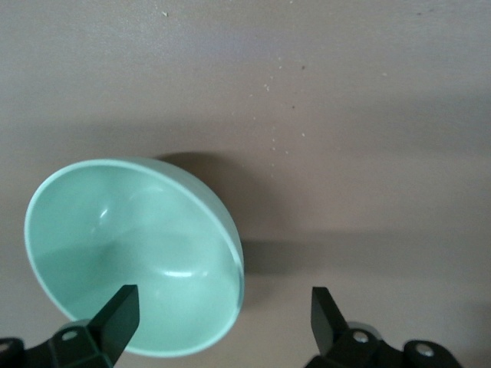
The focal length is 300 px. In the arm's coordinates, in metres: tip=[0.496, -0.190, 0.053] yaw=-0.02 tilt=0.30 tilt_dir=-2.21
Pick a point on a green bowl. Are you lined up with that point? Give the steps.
Green bowl: pixel (130, 253)
Going straight down, the gripper lands at: (236, 268)
Error right in the image ≈ -0.087 m
Error up in the image ≈ -0.014 m (measured parallel to the ground, though from here the point appears above the landing spot)
Image right, in the arm's axes = (cos(yaw), sin(yaw)) = (cos(-0.02), sin(-0.02)) = (1.000, -0.020)
Image up, in the arm's axes = (-sin(yaw), cos(yaw)) = (0.020, 1.000)
Move = error right · image right + error up · image up = -0.087 · (1.000, -0.020) + (-0.014) · (0.020, 1.000) = (-0.087, -0.012) m
New position = tip + move = (0.496, -0.190) + (-0.087, -0.012) = (0.409, -0.202) m
Distance to move = √((-0.087)² + (-0.012)²) = 0.088 m
Lined up (within 0.02 m)? 0.088 ≥ 0.02, so no
